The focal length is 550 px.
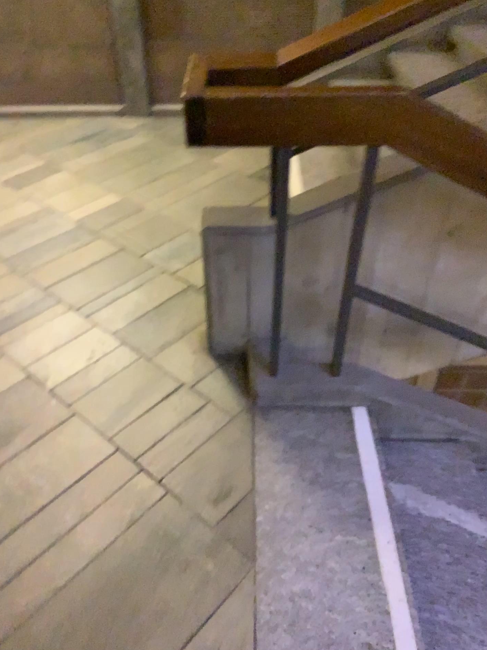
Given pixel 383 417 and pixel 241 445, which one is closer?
pixel 241 445

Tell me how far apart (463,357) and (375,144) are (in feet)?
3.09

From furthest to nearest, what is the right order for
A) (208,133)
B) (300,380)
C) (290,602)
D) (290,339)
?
(290,339), (300,380), (290,602), (208,133)

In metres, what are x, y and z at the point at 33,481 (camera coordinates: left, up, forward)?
(0.58, -0.43, 1.51)

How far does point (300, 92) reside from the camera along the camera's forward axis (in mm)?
1177

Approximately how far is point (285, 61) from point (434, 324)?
3.13ft

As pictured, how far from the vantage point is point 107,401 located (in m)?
1.74

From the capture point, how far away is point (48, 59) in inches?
136

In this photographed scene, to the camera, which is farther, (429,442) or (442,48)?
(442,48)

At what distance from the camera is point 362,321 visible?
5.95 feet

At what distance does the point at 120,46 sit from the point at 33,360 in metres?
2.35

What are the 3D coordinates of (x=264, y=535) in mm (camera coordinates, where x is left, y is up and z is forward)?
(-54, -530, 1395)

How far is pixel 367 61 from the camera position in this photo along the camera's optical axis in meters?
3.21

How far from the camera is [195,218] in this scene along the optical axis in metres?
2.62

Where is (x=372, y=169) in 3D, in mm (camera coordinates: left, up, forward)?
(-362, 434, 1533)

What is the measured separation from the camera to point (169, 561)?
1.34 m

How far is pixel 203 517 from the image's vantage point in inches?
56.4

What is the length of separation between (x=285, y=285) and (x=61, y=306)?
934 millimetres

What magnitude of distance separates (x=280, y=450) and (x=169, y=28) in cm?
283

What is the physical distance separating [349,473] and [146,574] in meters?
0.60

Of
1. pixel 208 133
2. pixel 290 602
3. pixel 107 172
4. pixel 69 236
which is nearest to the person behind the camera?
pixel 208 133

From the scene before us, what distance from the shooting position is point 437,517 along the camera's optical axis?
160 centimetres

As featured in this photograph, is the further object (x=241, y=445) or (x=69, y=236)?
(x=69, y=236)
